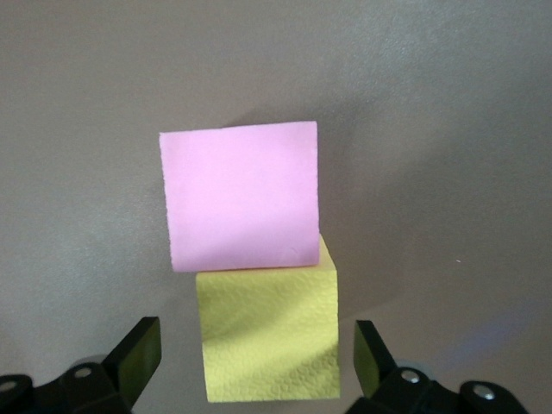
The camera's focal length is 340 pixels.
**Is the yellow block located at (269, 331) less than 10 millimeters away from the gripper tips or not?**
no

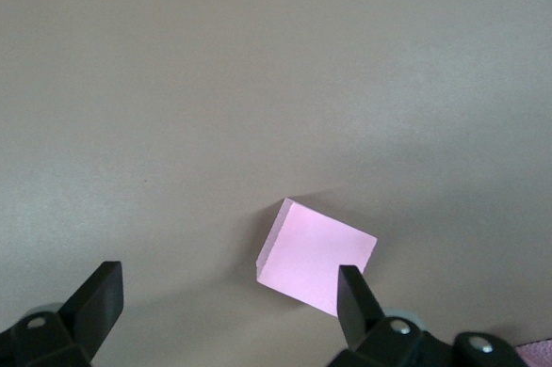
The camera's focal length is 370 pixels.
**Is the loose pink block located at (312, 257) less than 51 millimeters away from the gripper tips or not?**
no

